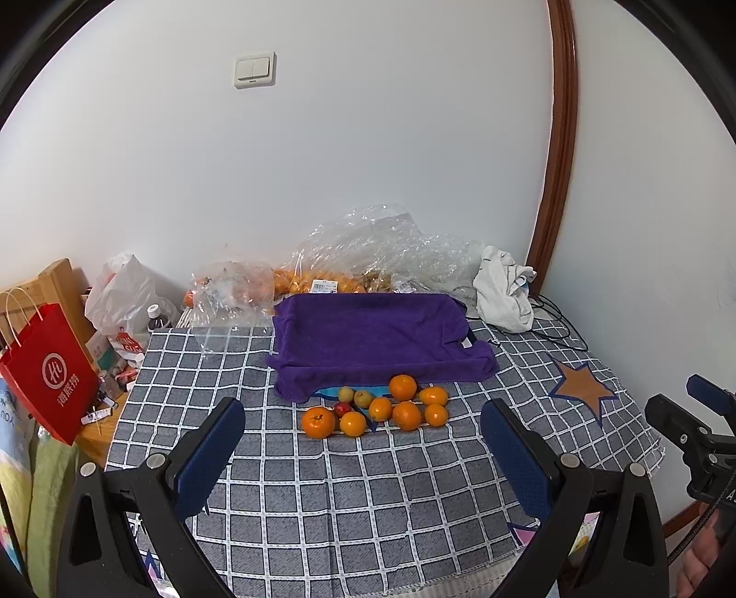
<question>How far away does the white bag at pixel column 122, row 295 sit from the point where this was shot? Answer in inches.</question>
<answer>17.9in</answer>
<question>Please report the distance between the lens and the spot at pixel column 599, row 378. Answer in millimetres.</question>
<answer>438mm</answer>
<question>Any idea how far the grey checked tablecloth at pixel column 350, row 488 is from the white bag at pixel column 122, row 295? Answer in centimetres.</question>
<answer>59.7cm</answer>
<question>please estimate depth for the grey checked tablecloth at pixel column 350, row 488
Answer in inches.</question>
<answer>11.2in</answer>
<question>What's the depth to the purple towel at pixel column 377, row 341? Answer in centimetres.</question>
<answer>50.6cm</answer>
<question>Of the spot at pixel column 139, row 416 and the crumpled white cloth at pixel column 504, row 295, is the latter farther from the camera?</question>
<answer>yes</answer>
